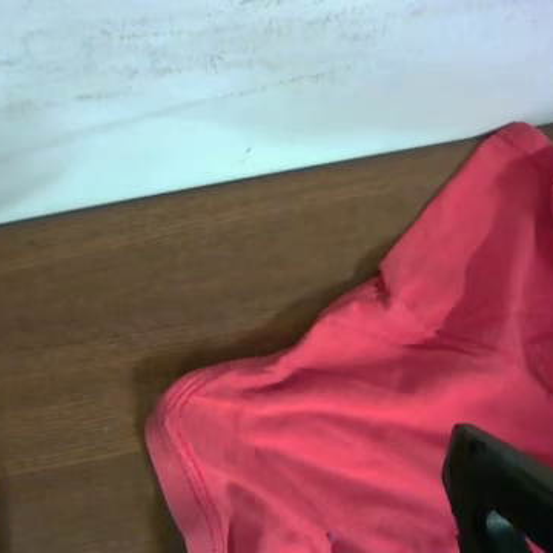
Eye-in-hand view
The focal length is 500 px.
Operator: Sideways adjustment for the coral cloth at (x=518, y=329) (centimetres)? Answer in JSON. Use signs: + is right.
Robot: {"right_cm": 18}
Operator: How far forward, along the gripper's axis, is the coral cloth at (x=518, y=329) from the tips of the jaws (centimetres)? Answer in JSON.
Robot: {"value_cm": 18}
